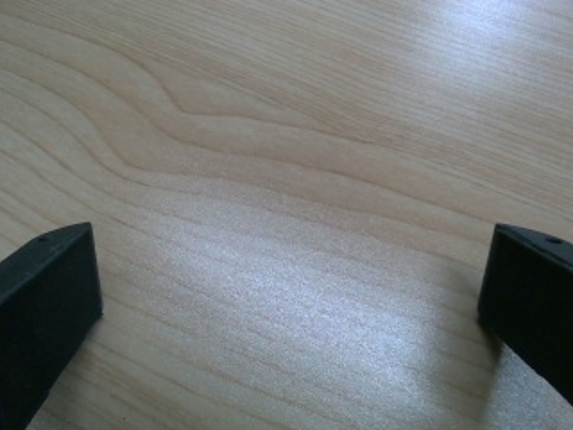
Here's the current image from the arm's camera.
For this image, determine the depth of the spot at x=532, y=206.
118 mm
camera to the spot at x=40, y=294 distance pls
62 mm
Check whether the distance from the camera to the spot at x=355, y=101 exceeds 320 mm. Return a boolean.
false
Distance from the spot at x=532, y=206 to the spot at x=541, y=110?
38 mm
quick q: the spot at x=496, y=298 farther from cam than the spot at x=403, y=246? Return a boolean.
false
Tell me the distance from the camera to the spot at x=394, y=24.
147 mm
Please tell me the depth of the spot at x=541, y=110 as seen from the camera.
134 mm
